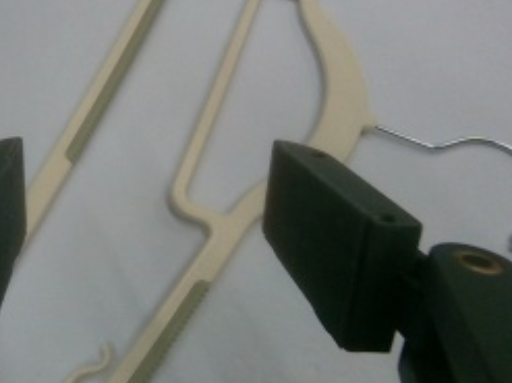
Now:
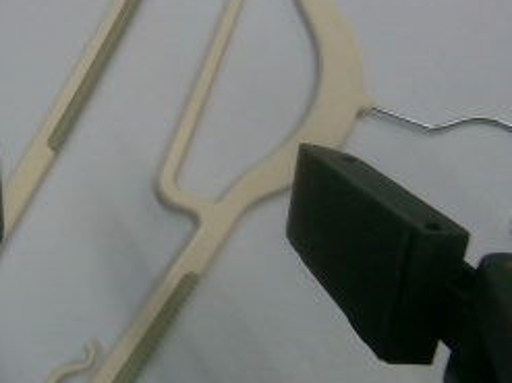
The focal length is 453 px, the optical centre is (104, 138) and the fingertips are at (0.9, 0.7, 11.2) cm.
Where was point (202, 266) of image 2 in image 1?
[212, 274]
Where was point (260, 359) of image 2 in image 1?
[268, 364]
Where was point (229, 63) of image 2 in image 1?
[238, 82]
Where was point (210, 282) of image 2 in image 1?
[221, 290]
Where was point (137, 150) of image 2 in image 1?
[152, 162]
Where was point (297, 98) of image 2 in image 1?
[303, 116]
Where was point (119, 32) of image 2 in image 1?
[134, 50]
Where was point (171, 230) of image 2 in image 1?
[182, 240]
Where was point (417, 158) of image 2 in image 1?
[418, 176]
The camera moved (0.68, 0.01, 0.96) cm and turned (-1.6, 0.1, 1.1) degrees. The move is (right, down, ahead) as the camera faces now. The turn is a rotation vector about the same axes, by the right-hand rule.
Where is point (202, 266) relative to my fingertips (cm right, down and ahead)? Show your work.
Match in image 1: (212, 274)
Lens distortion: small, but the parallax is too slight for a reliable depth
Depth by eye: about 16.7 cm
Right of the camera = (x - centre x) * depth / focal length = (202 - 104) * 16.7 / 453 = 3.6 cm
Down from the camera = (y - centre y) * depth / focal length = (266 - 138) * 16.7 / 453 = 4.7 cm
From the fingertips = (right, down, depth) - fingertips = (3.6, 4.7, 16.7) - (0.9, 0.7, 11.2) = (2.7, 4.0, 5.5) cm
Between the fingers? no
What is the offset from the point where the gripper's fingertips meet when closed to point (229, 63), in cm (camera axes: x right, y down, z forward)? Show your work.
Match in image 1: (238, 82)
Lens distortion: small
Corrected for the turn = (238, 82) rotated by (1.6, -0.1, -1.1) degrees = (236, 67)
Disparity in x = 236 - 229 = 7 px, too small to triangulate
Depth by eye: about 21.5 cm
Right of the camera = (x - centre x) * depth / focal length = (229 - 104) * 21.5 / 453 = 5.9 cm
Down from the camera = (y - centre y) * depth / focal length = (63 - 138) * 21.5 / 453 = -3.6 cm
From the fingertips = (right, down, depth) - fingertips = (5.9, -3.6, 21.5) - (0.9, 0.7, 11.2) = (5.0, -4.3, 10.3) cm
Between the fingers? no
